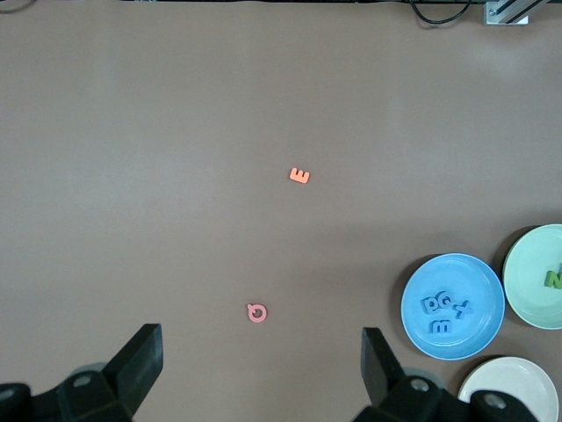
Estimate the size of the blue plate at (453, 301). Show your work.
Physical size ≈ 20.0 cm
Edges: (453, 253), (453, 360)
Size in the image = 360 − 253 = 107 px
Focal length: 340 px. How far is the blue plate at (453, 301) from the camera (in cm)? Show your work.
Depth = focal length × physical size / size in the image = 340 × 20.0 / 107 = 63.6 cm
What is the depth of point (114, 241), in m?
0.600
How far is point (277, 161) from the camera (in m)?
0.615
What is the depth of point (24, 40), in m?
0.579
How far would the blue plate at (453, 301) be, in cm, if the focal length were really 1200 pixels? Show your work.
Depth = focal length × physical size / size in the image = 1200 × 20.0 / 107 = 224.3 cm
